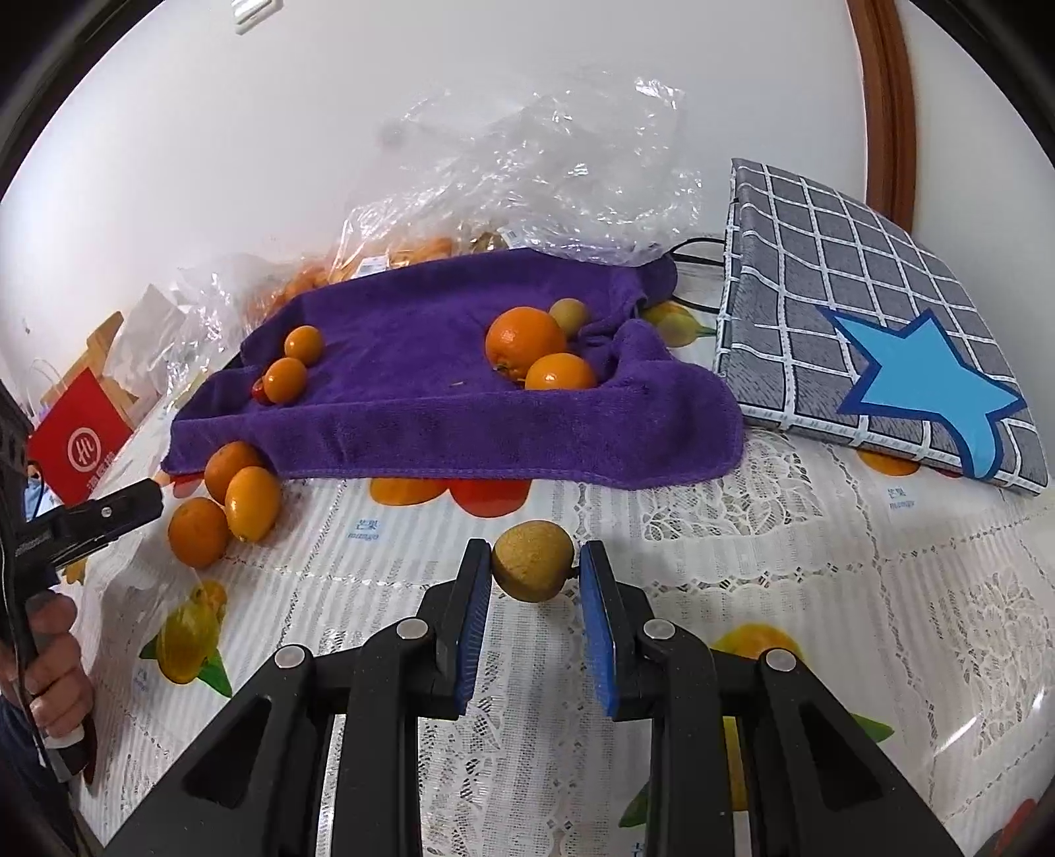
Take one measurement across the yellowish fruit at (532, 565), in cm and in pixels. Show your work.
True span ≈ 2.4 cm
Opposite edges: (532, 521), (532, 602)
Apparent span = 602 − 521 = 81 px
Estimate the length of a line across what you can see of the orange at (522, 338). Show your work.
True span ≈ 4.1 cm
Opposite edges: (489, 362), (553, 318)
Apparent span = √((553 − 489)² + (362 − 318)²) = 78 px
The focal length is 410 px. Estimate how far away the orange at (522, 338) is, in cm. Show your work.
Distance = focal length × true span ÷ apparent span = 410 × 4.1 ÷ 78 = 21.6 cm
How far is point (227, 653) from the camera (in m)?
0.13
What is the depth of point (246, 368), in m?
0.28
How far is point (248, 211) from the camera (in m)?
0.44
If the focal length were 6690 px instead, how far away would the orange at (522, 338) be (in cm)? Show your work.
Distance = focal length × true span ÷ apparent span = 6690 × 4.1 ÷ 78 = 351.7 cm
